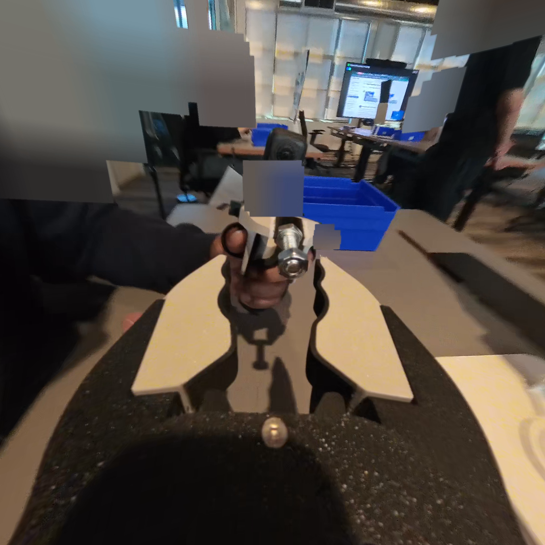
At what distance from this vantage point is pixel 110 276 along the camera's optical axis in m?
0.348

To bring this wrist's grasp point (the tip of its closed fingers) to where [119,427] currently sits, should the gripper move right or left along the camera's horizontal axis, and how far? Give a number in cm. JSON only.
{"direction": "left", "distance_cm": 3.6}

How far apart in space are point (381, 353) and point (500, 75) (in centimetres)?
165.3

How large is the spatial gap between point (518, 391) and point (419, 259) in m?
0.283

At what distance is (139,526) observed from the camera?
38 mm

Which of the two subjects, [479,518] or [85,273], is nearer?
[479,518]

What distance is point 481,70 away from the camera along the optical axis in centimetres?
108.5

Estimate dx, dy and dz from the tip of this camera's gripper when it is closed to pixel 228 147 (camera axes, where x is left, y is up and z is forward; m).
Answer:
(0.306, 0.854, 1.436)

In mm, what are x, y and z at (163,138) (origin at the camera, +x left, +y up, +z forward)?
(1780, 2199, 3749)

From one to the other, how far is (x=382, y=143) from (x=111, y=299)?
359.6 cm

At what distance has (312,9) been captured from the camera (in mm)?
4566

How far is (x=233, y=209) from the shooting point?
0.210m

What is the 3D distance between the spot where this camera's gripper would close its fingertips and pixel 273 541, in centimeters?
11.9

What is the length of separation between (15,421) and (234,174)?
1.652m

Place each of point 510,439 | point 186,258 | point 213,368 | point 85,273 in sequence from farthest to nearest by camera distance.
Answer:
point 85,273 > point 186,258 > point 510,439 > point 213,368

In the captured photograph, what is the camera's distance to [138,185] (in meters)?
3.245

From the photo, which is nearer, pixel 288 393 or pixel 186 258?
pixel 288 393

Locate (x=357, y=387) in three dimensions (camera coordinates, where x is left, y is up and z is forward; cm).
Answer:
(-2.4, -3.2, 6.4)

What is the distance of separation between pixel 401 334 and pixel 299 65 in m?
2.471

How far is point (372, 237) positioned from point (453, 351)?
0.822 feet

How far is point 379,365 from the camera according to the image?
0.070 m

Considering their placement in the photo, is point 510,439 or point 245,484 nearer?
point 245,484

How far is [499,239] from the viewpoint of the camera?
2429 millimetres

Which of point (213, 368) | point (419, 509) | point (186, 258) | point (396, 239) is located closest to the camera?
point (419, 509)

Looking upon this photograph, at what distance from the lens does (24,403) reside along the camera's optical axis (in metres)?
0.222

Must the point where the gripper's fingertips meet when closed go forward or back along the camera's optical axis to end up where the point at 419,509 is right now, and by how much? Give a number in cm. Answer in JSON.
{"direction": "back", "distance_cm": 10.4}

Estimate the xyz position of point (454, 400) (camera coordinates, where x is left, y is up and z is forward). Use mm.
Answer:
(-49, -34, 61)
